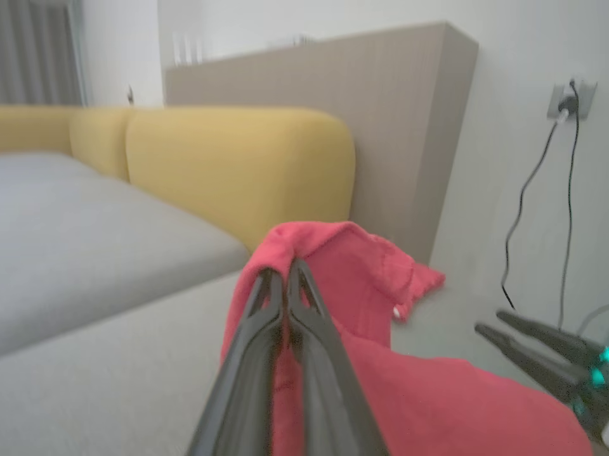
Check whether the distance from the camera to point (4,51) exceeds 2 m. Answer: yes
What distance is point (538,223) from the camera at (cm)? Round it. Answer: 88
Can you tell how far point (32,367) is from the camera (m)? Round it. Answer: 0.29
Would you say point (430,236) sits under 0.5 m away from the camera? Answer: no
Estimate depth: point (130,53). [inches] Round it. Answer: 78
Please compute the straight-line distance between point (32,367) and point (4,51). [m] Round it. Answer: 3.69
